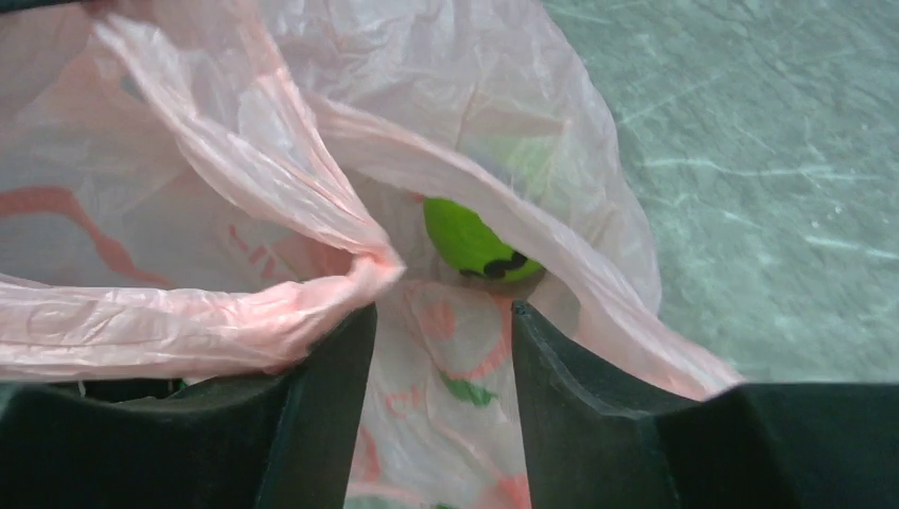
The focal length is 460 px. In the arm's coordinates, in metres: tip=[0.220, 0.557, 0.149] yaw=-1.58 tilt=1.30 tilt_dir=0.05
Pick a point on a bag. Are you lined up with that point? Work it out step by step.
Bag: at (229, 151)
Where the gripper would land if lowered vertically: (440, 310)
Error right in the image ≈ -0.026 m
Error up in the image ≈ 0.015 m
Image right, in the arm's axes = (cos(yaw), sin(yaw)) = (cos(-1.58), sin(-1.58)) = (-0.009, -1.000)
Image up, in the arm's axes = (-sin(yaw), cos(yaw)) = (1.000, -0.009)
Move = error right × image right + error up × image up = -0.026 × (-0.009, -1.000) + 0.015 × (1.000, -0.009) = (0.015, 0.026) m
Goal = tip + move = (0.220, 0.557) + (0.015, 0.026) = (0.235, 0.583) m
Distance to move = √(0.015² + 0.026²) = 0.030 m
Lined up (within 0.02 m)? 0.030 ≥ 0.02, so no
